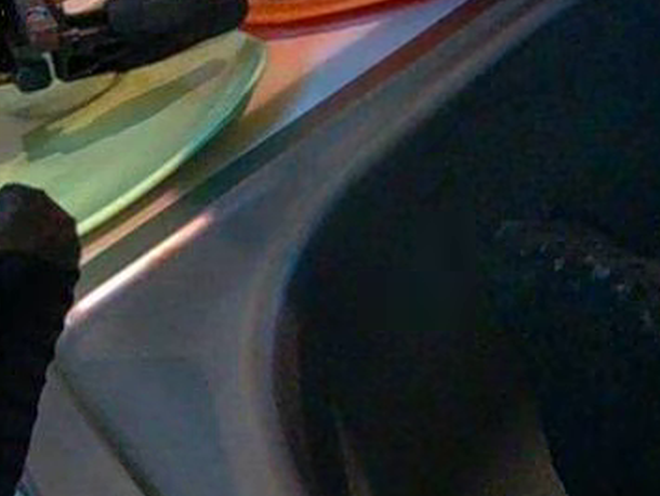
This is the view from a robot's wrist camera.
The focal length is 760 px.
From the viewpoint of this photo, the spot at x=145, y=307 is 0.198m away.
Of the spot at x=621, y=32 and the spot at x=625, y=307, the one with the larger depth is the spot at x=621, y=32.
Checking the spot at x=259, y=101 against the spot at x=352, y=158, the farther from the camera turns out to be the spot at x=259, y=101.
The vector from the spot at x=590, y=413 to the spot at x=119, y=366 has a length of 0.126m.
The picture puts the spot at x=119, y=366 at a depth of 0.181m.
